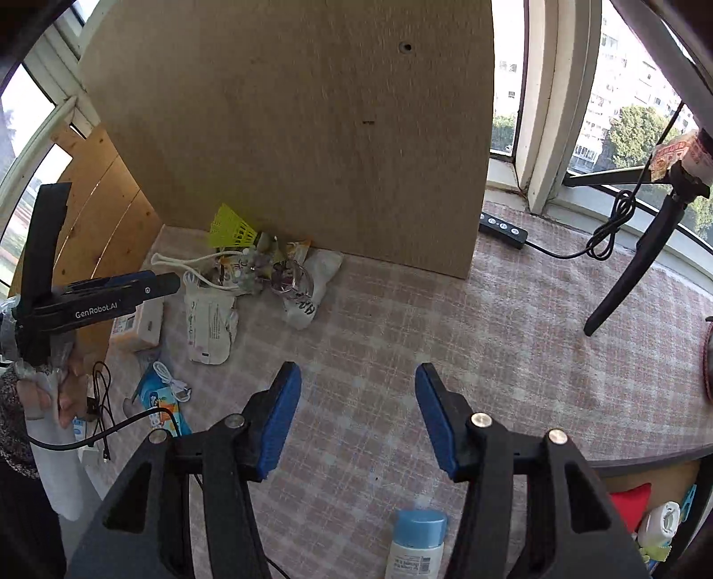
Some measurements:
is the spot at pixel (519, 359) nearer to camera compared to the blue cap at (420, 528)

No.

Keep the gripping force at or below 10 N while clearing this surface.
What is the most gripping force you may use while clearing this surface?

I may use at most 10 N of gripping force.

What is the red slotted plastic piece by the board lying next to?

The slotted plastic piece is yellow-green, not red, and it lies next to a pile of small items.

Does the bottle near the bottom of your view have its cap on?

Yes, its cap is on.

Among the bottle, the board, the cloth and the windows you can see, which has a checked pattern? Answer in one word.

Cloth

